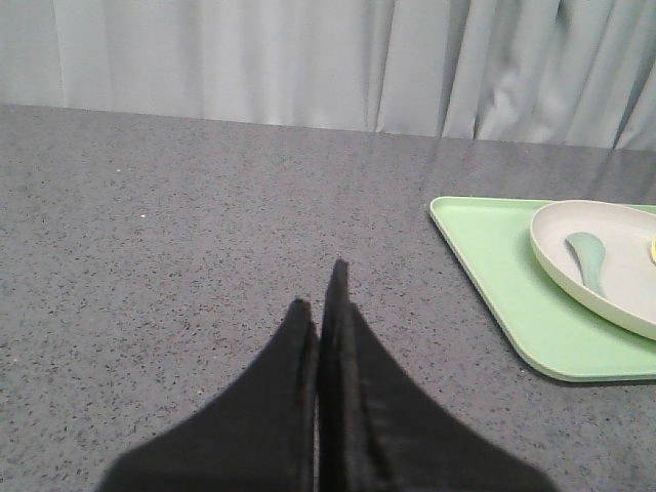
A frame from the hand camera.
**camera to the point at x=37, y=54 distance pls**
66.2 centimeters

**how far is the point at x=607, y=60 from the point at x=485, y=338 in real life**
59.2 centimeters

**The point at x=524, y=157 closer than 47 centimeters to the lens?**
no

